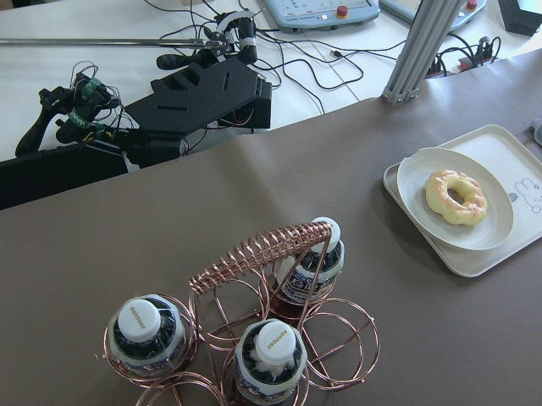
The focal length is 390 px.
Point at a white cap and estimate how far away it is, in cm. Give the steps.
Position in the image: (140, 320)
Edge pixels: (123, 305), (153, 335)
Span in pixels = √((153 - 123)² + (335 - 305)²) = 42 px
Real span ≈ 3.5 cm
Depth = focal length · real span / span in pixels = 390 · 3.5 / 42 = 32.5 cm
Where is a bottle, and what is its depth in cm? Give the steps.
Position in the image: (269, 359)
Edge pixels: (235, 347), (299, 378)
Span in pixels = √((299 - 235)² + (378 - 347)²) = 71 px
Real span ≈ 6.0 cm
Depth = focal length · real span / span in pixels = 390 · 6.0 / 71 = 33.0 cm
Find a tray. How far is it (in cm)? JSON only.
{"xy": [489, 144], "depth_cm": 75.0}
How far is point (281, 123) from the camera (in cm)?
86.8
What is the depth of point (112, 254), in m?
0.56
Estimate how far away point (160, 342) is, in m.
0.33
